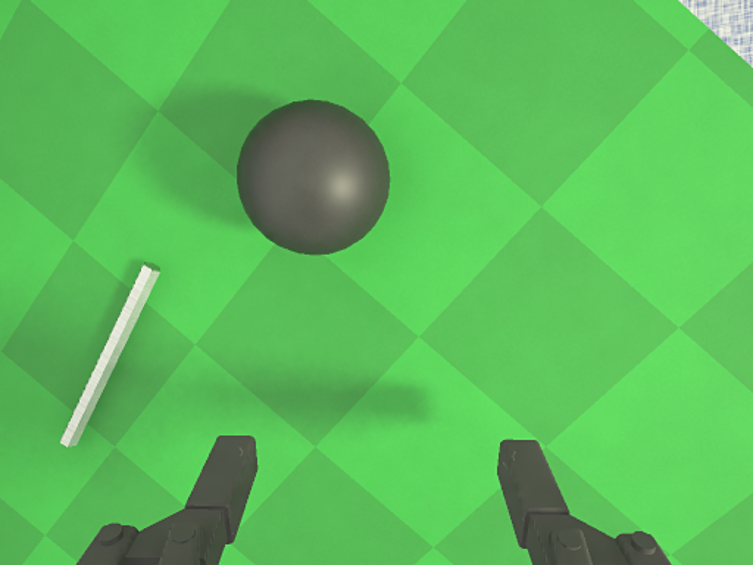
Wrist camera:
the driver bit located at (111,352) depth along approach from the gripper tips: 0.04m
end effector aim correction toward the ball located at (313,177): left: 0.01m, then up: 0.07m
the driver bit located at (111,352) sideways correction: left: 0.09m
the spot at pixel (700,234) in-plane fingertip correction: right: 0.09m, then up: 0.06m
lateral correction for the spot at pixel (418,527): right
